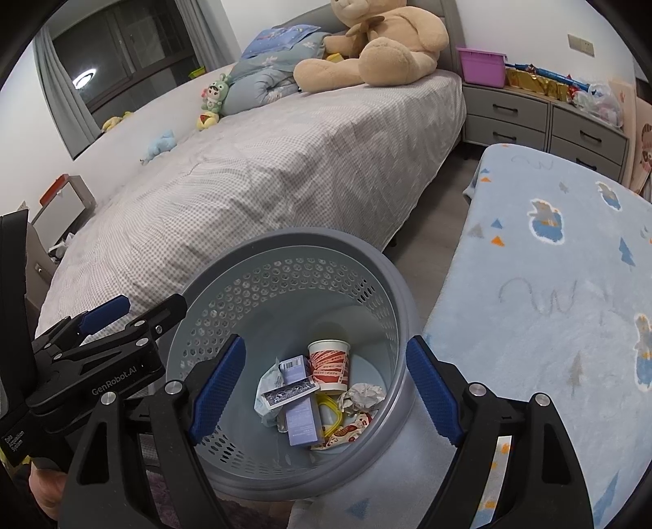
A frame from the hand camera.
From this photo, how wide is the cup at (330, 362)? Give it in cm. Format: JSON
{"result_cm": 6.0}
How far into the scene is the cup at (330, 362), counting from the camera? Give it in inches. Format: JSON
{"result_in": 14.7}
